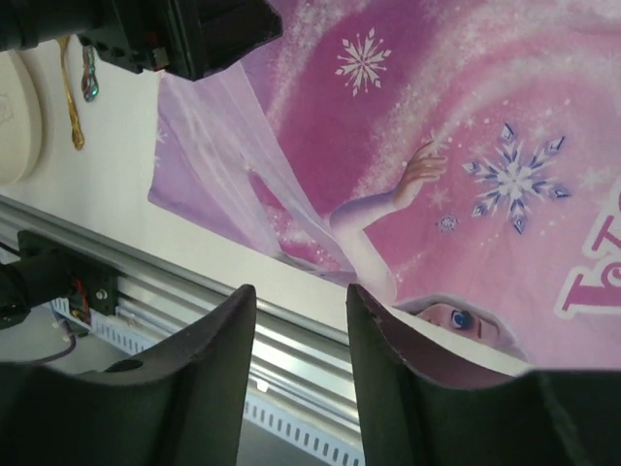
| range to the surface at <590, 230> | 9.2 in |
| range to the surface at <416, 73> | 9.9 in |
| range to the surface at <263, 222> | 13.6 in |
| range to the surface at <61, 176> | 18.5 in |
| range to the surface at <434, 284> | 11.4 in |
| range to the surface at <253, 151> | 13.0 in |
